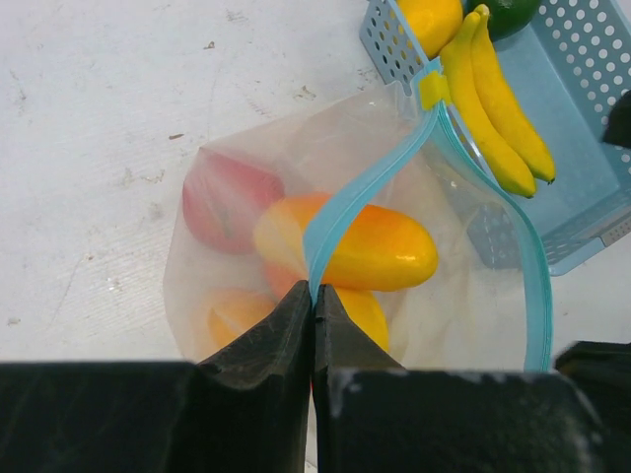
Distance, the surface at [339, 50] to the surface at [187, 217] in cm? A rough figure will do. 22 cm
So is the surface at [592, 57] further from the camera than 20 cm, would you say? True or false? true
Is the gap between the camera and the surface at [187, 217] smaller than 80 cm? True or false? true
How far away does the surface at [339, 50] sit from the point where this was shot in cm? A rough figure will do. 42 cm
Which one's further back, the surface at [259, 50] or the surface at [226, 366]? the surface at [259, 50]
how far away is the surface at [379, 59] from the camera in this shot
Give it in cm. A rough figure will do. 40 cm
